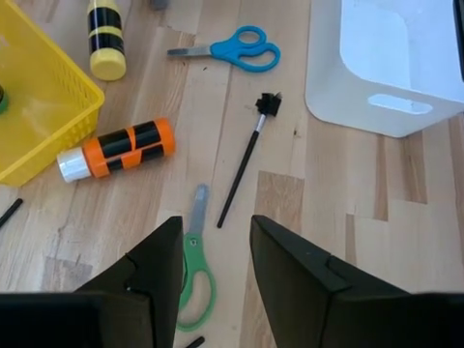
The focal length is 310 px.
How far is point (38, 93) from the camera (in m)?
0.303
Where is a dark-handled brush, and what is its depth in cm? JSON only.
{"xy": [266, 104], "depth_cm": 32.4}
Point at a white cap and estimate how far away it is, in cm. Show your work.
Position in the image: (71, 159)
Edge pixels: (68, 151), (77, 178)
Apparent size = √((77 − 68)² + (178 − 151)²) = 28 px
True size ≈ 2.4 cm
Depth = focal length × true size / apparent size = 310 × 2.4 / 28 = 26.6 cm
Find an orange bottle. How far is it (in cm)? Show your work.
Position in the image: (111, 153)
Edge pixels: (60, 170), (173, 133)
Apparent size = √((173 − 60)² + (170 − 133)²) = 119 px
True size ≈ 9.9 cm
Depth = focal length × true size / apparent size = 310 × 9.9 / 119 = 25.8 cm
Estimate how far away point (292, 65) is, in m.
0.350
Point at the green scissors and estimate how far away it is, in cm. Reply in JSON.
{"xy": [195, 265], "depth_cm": 26.8}
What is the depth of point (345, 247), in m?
0.290
